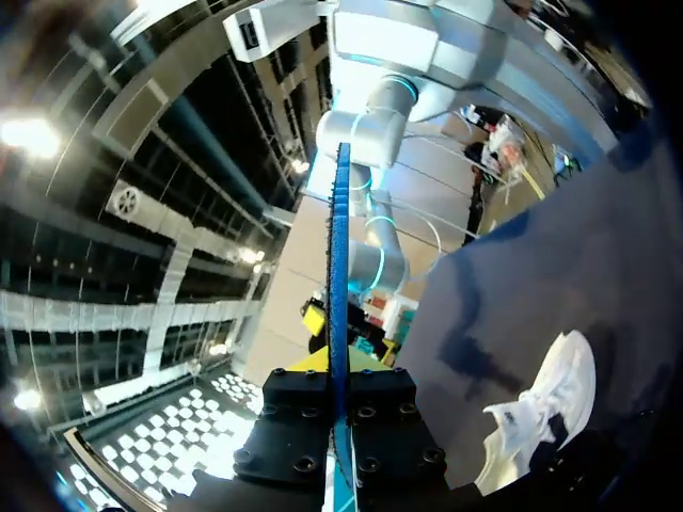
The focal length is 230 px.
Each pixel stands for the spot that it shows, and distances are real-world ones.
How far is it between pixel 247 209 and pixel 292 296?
4.531m

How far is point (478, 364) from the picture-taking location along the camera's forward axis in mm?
421

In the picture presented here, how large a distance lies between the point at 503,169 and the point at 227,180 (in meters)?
5.665

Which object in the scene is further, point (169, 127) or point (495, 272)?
point (169, 127)

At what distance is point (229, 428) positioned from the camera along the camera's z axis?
4930 mm

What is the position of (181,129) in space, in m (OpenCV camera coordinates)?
(-3.185, -2.664, 3.137)

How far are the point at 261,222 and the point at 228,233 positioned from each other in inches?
47.16

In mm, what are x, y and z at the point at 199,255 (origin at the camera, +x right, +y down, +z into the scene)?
(-3584, -151, 4961)

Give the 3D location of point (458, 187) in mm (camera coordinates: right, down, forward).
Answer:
(1442, -902, 2369)

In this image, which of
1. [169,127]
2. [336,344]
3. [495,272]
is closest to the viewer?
[336,344]

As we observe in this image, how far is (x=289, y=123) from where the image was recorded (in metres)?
5.554

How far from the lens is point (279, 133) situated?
213.80 inches

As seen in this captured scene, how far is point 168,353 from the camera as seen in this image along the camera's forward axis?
15.558 ft

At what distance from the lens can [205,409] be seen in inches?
201.38

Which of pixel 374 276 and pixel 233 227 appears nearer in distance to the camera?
pixel 374 276

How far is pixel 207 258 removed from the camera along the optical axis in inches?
207.59

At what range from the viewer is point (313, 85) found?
5.339 meters

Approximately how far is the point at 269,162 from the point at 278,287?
15.895 feet

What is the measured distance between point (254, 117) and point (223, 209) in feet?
8.209

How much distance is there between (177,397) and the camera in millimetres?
4882

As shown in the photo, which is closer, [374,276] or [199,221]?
[374,276]

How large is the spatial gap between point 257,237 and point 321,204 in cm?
509.1

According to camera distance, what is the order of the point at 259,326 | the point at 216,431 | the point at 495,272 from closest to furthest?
the point at 495,272 → the point at 259,326 → the point at 216,431
